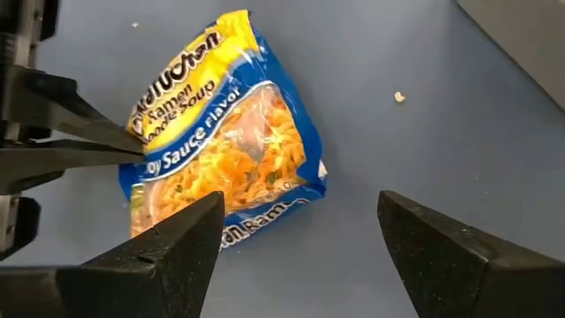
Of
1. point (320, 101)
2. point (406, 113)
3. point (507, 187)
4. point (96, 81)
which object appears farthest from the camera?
point (96, 81)

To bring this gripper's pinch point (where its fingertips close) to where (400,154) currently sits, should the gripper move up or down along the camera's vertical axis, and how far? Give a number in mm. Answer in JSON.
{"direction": "up", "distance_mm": 21}

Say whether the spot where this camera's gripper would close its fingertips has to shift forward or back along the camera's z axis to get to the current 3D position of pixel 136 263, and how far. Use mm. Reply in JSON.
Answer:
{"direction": "back", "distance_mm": 52}

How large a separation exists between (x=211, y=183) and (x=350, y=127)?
0.083 metres

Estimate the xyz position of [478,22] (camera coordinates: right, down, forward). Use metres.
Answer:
(0.101, -0.069, 0.145)

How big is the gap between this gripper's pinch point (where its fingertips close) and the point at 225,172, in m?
0.056

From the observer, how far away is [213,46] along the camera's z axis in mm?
161

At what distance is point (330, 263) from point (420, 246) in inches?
3.25

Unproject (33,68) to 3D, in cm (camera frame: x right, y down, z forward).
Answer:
(-15.0, -5.5, 17.3)

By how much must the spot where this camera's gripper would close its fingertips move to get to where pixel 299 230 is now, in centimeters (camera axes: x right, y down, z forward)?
(0.1, 2.3, 5.7)

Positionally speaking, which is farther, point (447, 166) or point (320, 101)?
point (320, 101)

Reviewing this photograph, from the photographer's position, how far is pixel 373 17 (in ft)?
0.557

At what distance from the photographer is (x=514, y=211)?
0.128m

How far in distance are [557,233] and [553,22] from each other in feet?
0.295

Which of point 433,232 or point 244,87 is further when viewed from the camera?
point 244,87

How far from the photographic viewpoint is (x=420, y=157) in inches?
5.80

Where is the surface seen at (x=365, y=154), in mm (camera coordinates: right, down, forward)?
(48, -2, 159)

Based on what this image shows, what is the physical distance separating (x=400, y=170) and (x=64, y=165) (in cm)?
20.3

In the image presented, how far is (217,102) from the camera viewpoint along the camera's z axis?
0.513 feet

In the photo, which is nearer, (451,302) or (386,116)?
(451,302)

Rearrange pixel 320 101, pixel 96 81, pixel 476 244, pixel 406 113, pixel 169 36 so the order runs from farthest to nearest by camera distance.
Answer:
pixel 96 81 → pixel 169 36 → pixel 320 101 → pixel 406 113 → pixel 476 244

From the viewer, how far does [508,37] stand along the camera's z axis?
0.135m

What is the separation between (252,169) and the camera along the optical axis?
145 millimetres

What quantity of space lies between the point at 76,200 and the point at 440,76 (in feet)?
0.966

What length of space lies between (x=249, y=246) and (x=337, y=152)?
0.256ft

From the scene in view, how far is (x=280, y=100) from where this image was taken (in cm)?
14.8

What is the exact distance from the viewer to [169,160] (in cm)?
16.6
